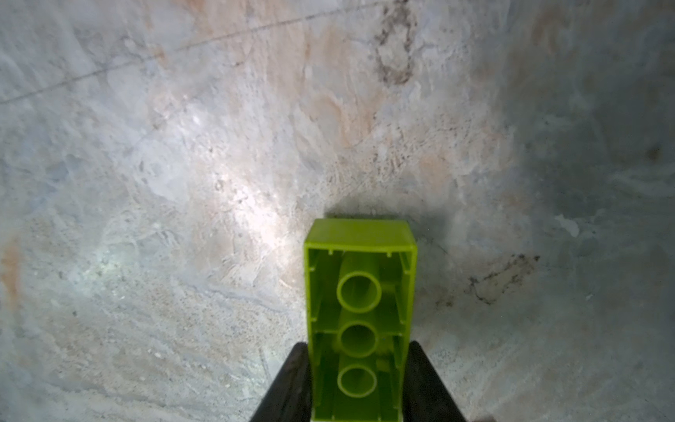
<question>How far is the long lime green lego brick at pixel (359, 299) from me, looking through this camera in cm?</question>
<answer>8.2cm</answer>
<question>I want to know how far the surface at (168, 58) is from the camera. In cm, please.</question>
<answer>8.4cm</answer>
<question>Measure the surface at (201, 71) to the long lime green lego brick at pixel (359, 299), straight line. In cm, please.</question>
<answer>8.3cm</answer>
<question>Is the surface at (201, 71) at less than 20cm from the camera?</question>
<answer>Yes</answer>
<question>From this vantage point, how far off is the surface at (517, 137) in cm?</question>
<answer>8.4cm</answer>
